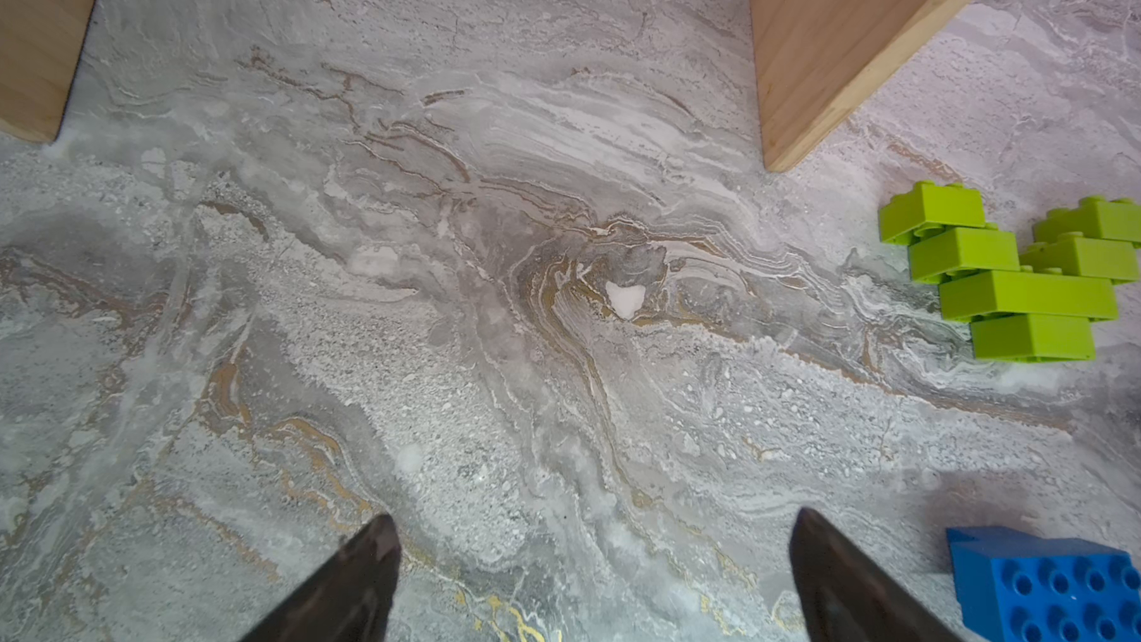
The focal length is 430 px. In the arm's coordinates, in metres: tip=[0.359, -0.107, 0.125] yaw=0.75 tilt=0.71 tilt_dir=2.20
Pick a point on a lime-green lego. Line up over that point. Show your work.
Lime-green lego: at (932, 208)
Going straight down, the gripper lands at: (573, 461)
Error right in the picture ≈ 0.177 m
Error up in the picture ≈ 0.114 m
Picture right, in the arm's axes = (cos(yaw), sin(yaw)) = (cos(0.75), sin(0.75)) = (0.732, 0.682)
Picture up, in the arm's axes = (-sin(yaw), cos(yaw)) = (-0.682, 0.732)
Move = error right · picture right + error up · picture up = 0.177 · (0.732, 0.682) + 0.114 · (-0.682, 0.732) = (0.052, 0.204) m
New position = tip + move = (0.359, -0.107) + (0.052, 0.204) = (0.411, 0.097) m
Length of the move = √(0.052² + 0.204²) = 0.211 m
Lined up before moving (within 0.02 m)? 0.211 ≥ 0.02, so no
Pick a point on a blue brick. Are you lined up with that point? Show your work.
Blue brick: at (1042, 593)
Going straight down, the gripper lands at: (573, 461)
Error right in the picture ≈ 0.189 m
Error up in the picture ≈ -0.045 m
Picture right, in the arm's axes = (cos(yaw), sin(yaw)) = (cos(0.75), sin(0.75)) = (0.732, 0.682)
Picture up, in the arm's axes = (-sin(yaw), cos(yaw)) = (-0.682, 0.732)
Move = error right · picture right + error up · picture up = 0.189 · (0.732, 0.682) + (-0.045) · (-0.682, 0.732) = (0.169, 0.096) m
New position = tip + move = (0.359, -0.107) + (0.169, 0.096) = (0.528, -0.011) m
Length of the move = √(0.169² + 0.096²) = 0.194 m
Lined up (within 0.02 m)? 0.194 ≥ 0.02, so no
